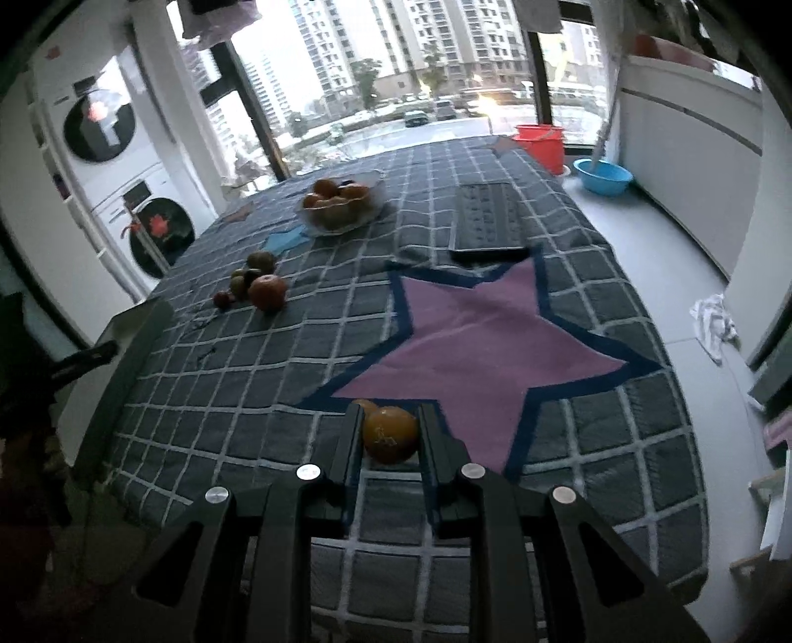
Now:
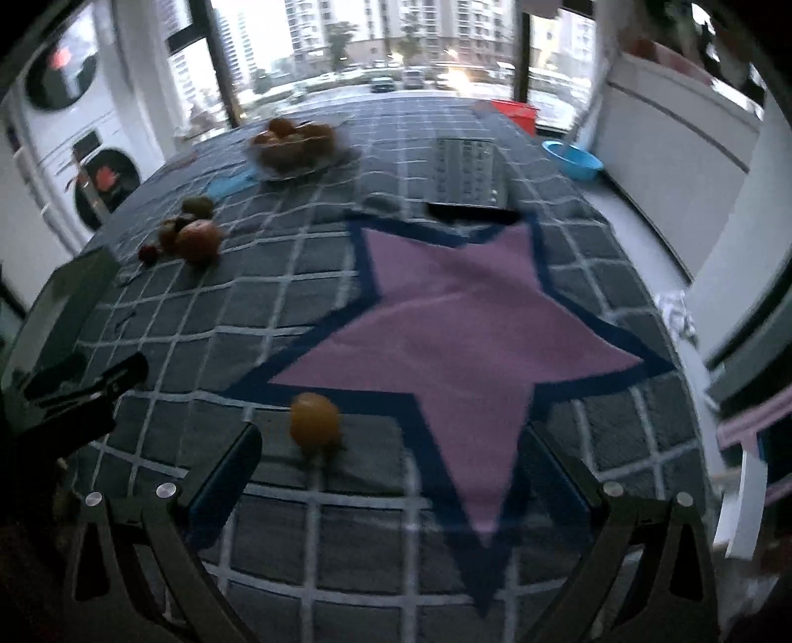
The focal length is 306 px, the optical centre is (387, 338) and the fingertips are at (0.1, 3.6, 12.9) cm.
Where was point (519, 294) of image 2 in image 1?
[522, 320]
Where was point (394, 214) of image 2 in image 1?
[424, 263]
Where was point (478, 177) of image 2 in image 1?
[494, 220]
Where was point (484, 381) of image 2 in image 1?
[490, 388]
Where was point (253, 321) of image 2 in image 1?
[319, 353]
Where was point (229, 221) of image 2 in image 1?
[291, 274]
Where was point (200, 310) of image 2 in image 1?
[274, 346]
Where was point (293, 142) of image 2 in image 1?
[338, 204]
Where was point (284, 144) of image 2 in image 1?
[330, 206]
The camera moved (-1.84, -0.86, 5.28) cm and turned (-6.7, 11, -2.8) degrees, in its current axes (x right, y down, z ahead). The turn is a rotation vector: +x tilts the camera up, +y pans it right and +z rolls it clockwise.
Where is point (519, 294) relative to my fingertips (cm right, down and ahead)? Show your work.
In image 1: (522, 320)
Lens distortion: small
Corrected for the turn = (522, 320) rotated by (6.7, -11, 2.8) degrees = (459, 291)
Parallax in x = 459 - 519 = -60 px
Pixels from centre = 459 - 387 = 72 px
Depth = (focal length × move right - pixels from centre × move ahead) / parallax = (306 × (-1.84) - 72 × 5.28) / (-60) = (-563.04 - 380.16) / (-60) = -943.2 / (-60) = 15.7 cm
Right of the camera ≈ 7.3 cm
Down from the camera ≈ -2.4 cm
From the fingertips = (right, down, depth) - fingertips = (7.3, -2.4, 15.7) - (0.1, 3.6, 12.9) = (7.2, -6.0, 2.8) cm
Would closing now pinch that exact spot? no
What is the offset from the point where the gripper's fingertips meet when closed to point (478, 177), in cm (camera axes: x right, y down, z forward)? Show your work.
In image 1: (494, 220)
Lens distortion: large, but it has little effect on this depth
Corrected for the turn = (494, 220) rotated by (6.7, -11, 2.8) degrees = (442, 188)
Parallax in x = 442 - 478 = -36 px
Pixels from centre = 442 - 387 = 55 px
Depth = (focal length × move right - pixels from centre × move ahead) / parallax = (306 × (-1.84) - 55 × 5.28) / (-36) = (-563.04 - 290.4) / (-36) = -853.44 / (-36) = 23.7 cm
Right of the camera ≈ 8.1 cm
Down from the camera ≈ -14.4 cm
From the fingertips = (right, down, depth) - fingertips = (8.1, -14.4, 23.7) - (0.1, 3.6, 12.9) = (8.0, -18.0, 10.8) cm
Would closing now pinch that exact spot? no
